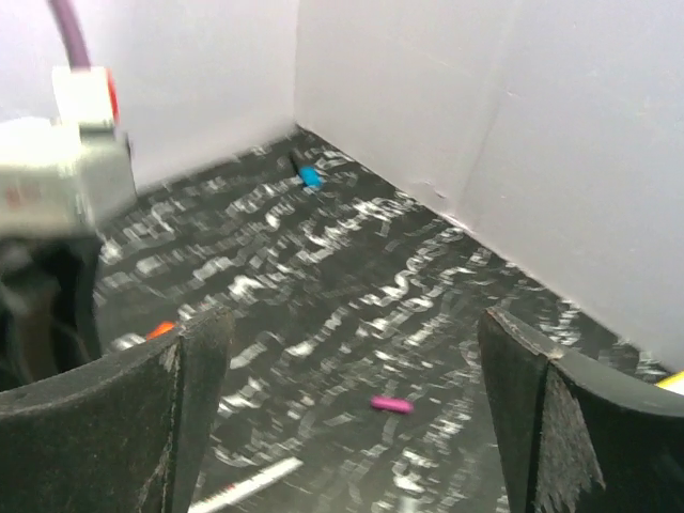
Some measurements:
Measured from the camera, pixel <130, 430> is 89 millimeters away.
Measured from the camera, pixel <359, 251> is 697 millimeters away.
Measured from the camera, pixel <40, 204> is 160 millimeters away.
Relative to the camera, pixel <175, 24> sits at a depth of 673 millimeters.
In camera coordinates, pixel <612, 361> has a depth of 601 millimeters.
